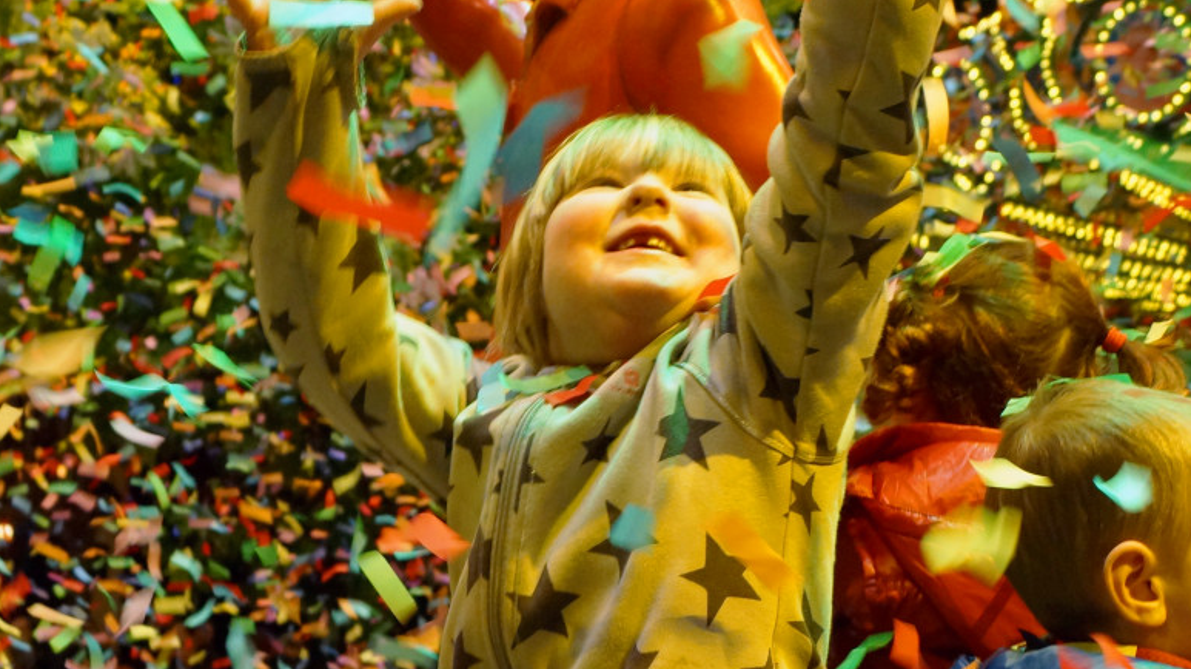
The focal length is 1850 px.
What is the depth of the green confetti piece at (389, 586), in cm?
268.9
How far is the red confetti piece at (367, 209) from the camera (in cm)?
226.4
